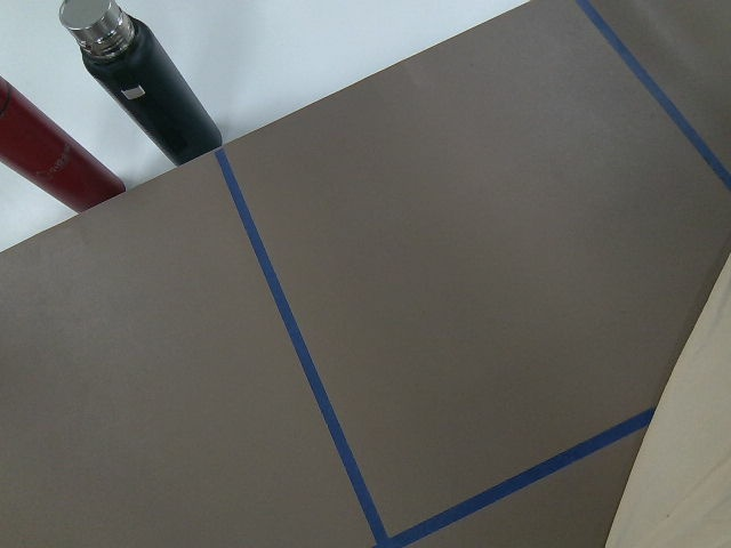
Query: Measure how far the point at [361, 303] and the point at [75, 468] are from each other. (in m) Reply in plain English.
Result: Just about 0.286m.
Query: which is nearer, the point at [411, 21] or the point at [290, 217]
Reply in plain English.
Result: Going with the point at [290, 217].
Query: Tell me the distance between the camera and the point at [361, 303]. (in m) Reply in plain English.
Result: Close to 0.473m.
